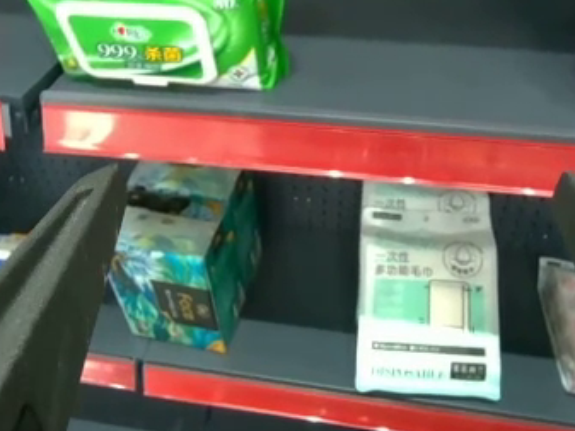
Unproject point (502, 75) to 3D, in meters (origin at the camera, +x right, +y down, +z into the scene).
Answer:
(0.178, -0.116, 0.457)

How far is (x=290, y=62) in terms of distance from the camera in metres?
0.475

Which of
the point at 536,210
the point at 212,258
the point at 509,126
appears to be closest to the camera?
the point at 509,126

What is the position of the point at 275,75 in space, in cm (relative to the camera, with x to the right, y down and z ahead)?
(-0.9, -11.2, 44.8)

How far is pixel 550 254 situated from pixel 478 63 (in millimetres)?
450

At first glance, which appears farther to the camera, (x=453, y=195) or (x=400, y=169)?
(x=453, y=195)

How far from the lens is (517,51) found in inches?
19.22

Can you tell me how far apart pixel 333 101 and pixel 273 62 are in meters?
0.060

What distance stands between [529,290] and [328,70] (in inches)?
18.99

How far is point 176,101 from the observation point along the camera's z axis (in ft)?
1.386

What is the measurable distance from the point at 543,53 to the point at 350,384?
40.8 centimetres

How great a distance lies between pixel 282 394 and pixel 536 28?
1.552 ft

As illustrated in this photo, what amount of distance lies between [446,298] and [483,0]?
0.333 m

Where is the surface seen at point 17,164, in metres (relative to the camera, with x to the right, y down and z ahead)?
(-0.396, -0.076, 0.836)

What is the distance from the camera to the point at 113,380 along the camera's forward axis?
683mm

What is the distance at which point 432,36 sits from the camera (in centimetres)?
51.0

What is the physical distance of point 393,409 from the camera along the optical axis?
64.2cm

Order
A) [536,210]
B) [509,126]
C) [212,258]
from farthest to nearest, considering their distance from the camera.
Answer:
[536,210] > [212,258] > [509,126]

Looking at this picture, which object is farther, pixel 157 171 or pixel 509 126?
pixel 157 171

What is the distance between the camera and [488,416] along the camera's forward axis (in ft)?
2.096

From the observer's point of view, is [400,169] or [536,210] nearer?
[400,169]

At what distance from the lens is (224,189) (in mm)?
650

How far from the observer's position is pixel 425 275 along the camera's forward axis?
67.1cm
